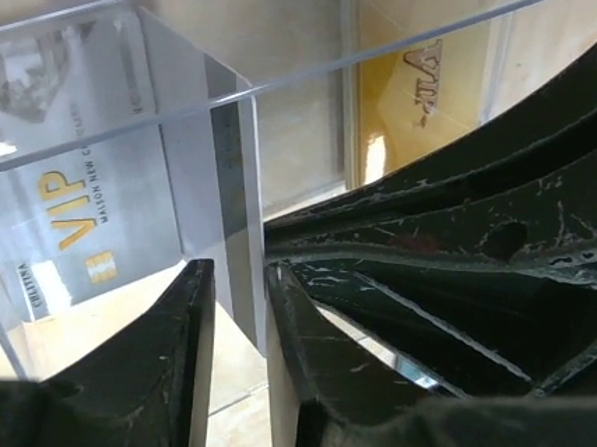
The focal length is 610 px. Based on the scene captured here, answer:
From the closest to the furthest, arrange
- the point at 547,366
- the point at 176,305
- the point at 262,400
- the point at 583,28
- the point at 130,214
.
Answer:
the point at 176,305, the point at 547,366, the point at 130,214, the point at 583,28, the point at 262,400

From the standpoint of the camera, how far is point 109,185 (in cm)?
16.8

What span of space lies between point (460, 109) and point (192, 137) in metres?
0.116

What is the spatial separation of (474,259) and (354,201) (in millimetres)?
38

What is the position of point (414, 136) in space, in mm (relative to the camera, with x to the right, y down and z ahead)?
(41, -32, 221)

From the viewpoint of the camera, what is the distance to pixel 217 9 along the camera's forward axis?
162mm

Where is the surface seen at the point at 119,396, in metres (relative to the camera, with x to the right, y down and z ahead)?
(-0.022, 0.021, 0.072)

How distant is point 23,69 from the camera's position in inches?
5.49

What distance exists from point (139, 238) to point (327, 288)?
0.206 feet

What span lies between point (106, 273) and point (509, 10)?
16.4cm

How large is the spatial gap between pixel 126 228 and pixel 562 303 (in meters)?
0.119

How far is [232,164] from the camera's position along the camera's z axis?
14.9 centimetres

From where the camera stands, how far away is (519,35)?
0.773 ft

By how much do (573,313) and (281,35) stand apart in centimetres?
10.8

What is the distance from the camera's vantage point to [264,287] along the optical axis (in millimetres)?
154

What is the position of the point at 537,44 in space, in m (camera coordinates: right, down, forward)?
(0.093, -0.071, 0.245)

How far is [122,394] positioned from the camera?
73mm

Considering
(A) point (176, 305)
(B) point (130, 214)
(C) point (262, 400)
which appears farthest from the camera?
(C) point (262, 400)

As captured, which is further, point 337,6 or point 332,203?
point 337,6

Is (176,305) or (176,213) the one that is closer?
(176,305)

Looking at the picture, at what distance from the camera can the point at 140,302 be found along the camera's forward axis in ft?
0.694

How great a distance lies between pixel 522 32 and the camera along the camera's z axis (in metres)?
0.236

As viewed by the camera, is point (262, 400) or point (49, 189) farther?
point (262, 400)
